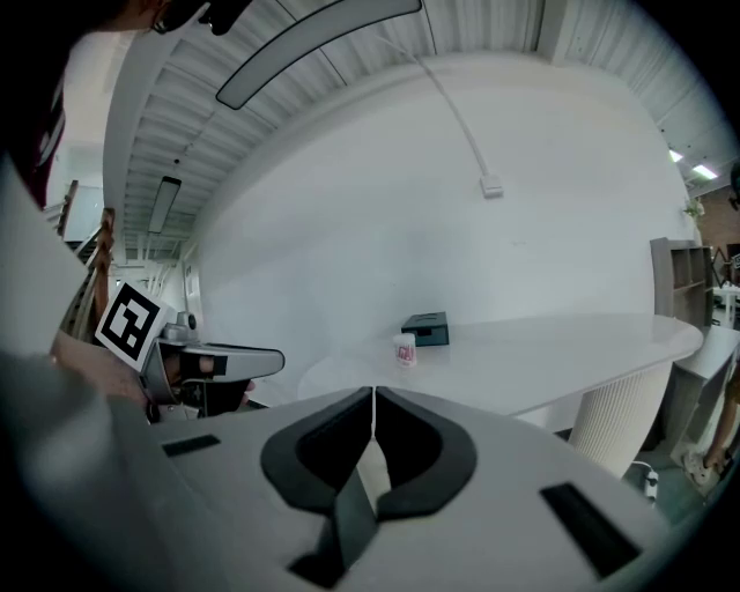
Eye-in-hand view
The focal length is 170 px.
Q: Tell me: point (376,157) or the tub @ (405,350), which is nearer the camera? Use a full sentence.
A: In this photo, of point (376,157) and the tub @ (405,350), the one closer to the camera is the tub @ (405,350).
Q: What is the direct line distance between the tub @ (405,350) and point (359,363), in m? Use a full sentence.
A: The straight-line distance between the tub @ (405,350) and point (359,363) is 0.166 metres.
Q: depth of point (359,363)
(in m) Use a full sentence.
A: Looking through the camera, point (359,363) is about 0.499 metres away.
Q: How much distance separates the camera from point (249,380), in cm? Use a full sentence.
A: Point (249,380) sits 13.8 centimetres from the camera.
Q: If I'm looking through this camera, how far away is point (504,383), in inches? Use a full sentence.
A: The z-distance from the camera to point (504,383) is 10.2 inches.
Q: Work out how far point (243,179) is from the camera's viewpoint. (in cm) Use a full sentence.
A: From the lens, point (243,179) is about 123.0 centimetres away.
